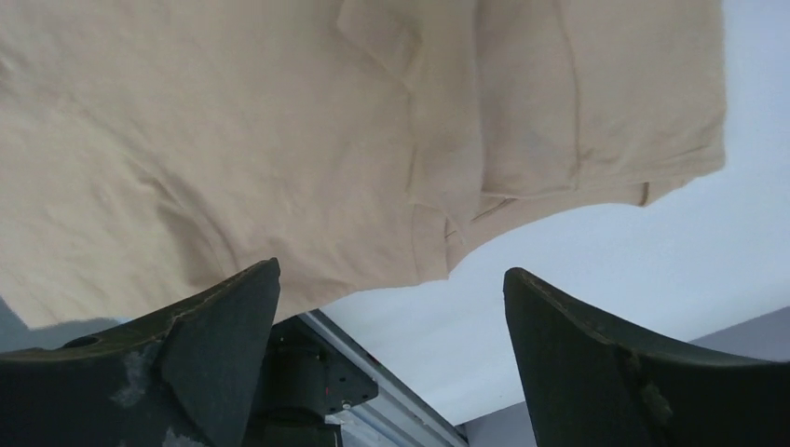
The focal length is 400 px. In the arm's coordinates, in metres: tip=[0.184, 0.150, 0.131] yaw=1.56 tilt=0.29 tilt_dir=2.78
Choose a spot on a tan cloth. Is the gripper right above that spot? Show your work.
Tan cloth: pixel (327, 134)
Spot straight below the gripper: (373, 138)
Error right in the image ≈ -0.028 m
Error up in the image ≈ 0.004 m
Image right, in the arm's axes = (cos(yaw), sin(yaw)) = (cos(1.56), sin(1.56)) = (0.011, 1.000)
Image up, in the arm's axes = (-sin(yaw), cos(yaw)) = (-1.000, 0.011)
Move = error right × image right + error up × image up = -0.028 × (0.011, 1.000) + 0.004 × (-1.000, 0.011) = (-0.004, -0.028) m
Goal = tip + move = (0.184, 0.150) + (-0.004, -0.028) = (0.180, 0.122) m
Distance to move = √((-0.004)² + (-0.028)²) = 0.028 m
Lined up (within 0.02 m)? 0.028 ≥ 0.02, so no
